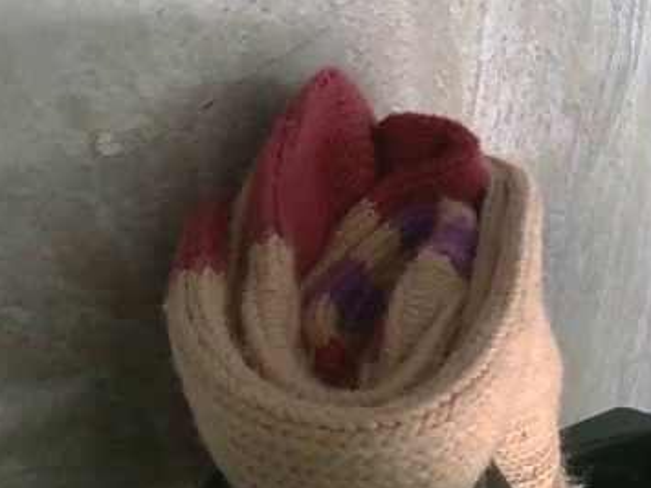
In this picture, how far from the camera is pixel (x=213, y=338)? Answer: Looks like 7.7 cm.
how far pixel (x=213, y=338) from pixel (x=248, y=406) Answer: Around 0.9 cm, point to point.
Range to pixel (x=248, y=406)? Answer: 7.2 cm from the camera.
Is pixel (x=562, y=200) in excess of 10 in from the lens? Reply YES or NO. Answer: NO
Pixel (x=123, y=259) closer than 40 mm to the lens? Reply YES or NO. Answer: NO
